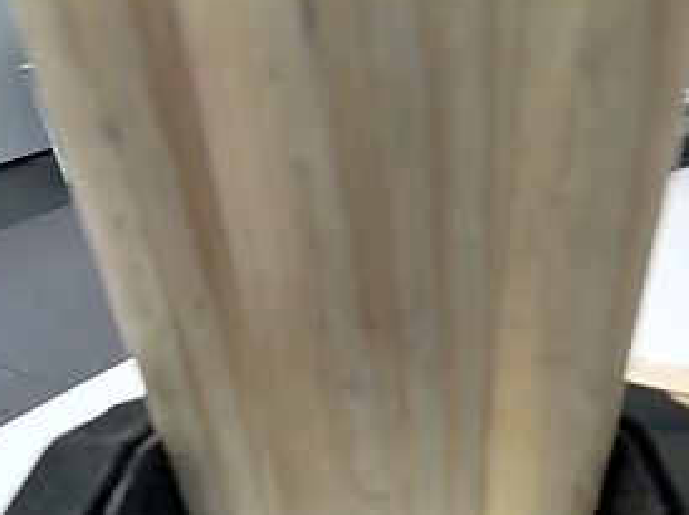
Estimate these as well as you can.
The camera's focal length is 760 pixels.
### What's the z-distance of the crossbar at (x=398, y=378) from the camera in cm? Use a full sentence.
From the viewpoint of this photo, the crossbar at (x=398, y=378) is 6.5 cm away.

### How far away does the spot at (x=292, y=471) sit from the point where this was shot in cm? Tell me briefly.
The spot at (x=292, y=471) is at a depth of 6.9 cm.

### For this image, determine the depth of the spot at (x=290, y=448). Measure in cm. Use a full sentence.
The camera sees the spot at (x=290, y=448) at a depth of 6.8 cm.

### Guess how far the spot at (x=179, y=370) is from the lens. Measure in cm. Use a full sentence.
The spot at (x=179, y=370) lies at roughly 7.0 cm from the camera.

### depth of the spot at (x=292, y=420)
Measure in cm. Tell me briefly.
The spot at (x=292, y=420) sits 6.7 cm from the camera.

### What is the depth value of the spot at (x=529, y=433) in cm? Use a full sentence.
The camera's distance to the spot at (x=529, y=433) comes out to 6.6 cm.

